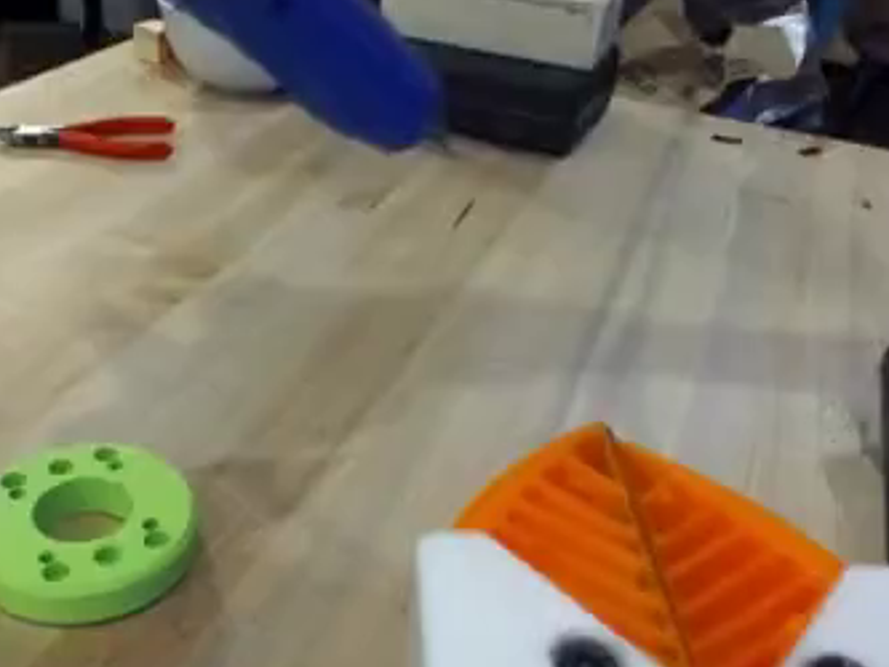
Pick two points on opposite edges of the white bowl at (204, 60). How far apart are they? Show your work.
True span ≈ 9.5 cm
Edges: (162, 24), (257, 93)
Apparent span = √((257 − 162)² + (93 − 24)²) = 117 px
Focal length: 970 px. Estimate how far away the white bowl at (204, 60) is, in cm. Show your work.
Depth = focal length × true span / apparent span = 970 × 9.5 / 117 = 78.8 cm
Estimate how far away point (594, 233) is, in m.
0.674
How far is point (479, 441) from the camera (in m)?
0.472
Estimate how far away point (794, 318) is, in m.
0.599
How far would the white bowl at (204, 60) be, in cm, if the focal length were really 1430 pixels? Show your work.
Depth = focal length × true span / apparent span = 1430 × 9.5 / 117 = 116.1 cm
